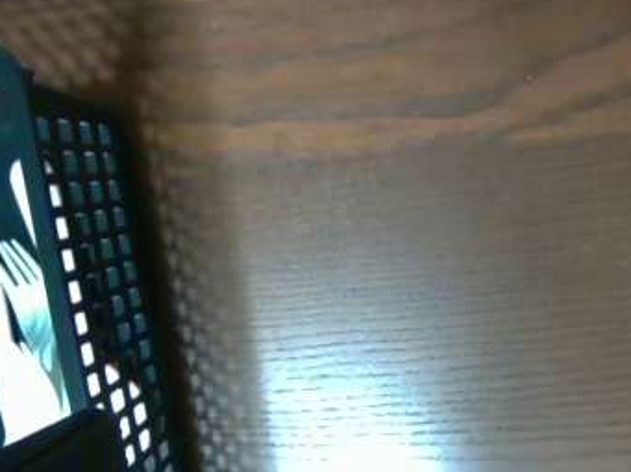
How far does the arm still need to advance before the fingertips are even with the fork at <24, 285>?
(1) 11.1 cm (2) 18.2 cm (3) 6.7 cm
2
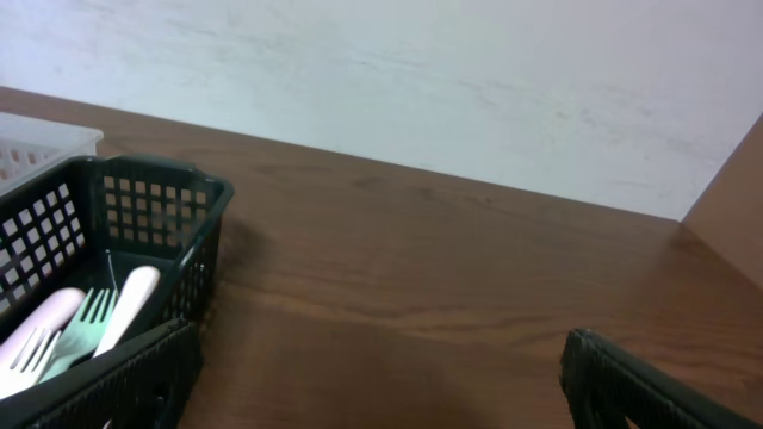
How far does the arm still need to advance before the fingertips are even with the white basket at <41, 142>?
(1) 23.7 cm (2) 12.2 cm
1
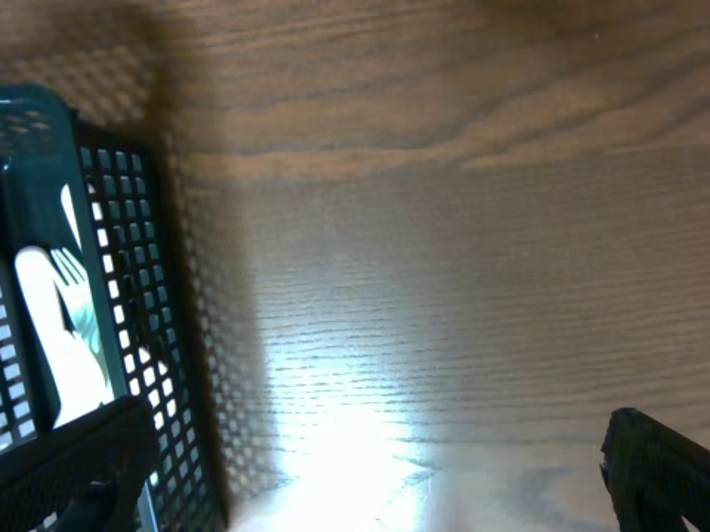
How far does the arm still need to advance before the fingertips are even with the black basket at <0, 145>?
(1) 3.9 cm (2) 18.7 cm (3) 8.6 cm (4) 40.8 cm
2
